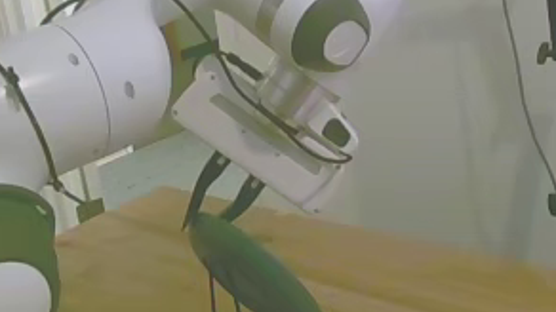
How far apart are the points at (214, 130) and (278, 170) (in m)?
0.08
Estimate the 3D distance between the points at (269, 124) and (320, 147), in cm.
6.1
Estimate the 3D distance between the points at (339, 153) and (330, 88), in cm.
7.1
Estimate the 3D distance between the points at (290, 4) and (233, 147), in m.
0.20
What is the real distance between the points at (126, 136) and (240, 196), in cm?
29.8
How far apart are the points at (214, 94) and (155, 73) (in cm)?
25.5
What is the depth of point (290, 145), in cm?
81.1
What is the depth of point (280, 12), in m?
0.69
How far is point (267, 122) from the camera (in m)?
0.81
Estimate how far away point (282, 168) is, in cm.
81.2
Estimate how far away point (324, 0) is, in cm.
67.7
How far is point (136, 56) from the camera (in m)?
0.54
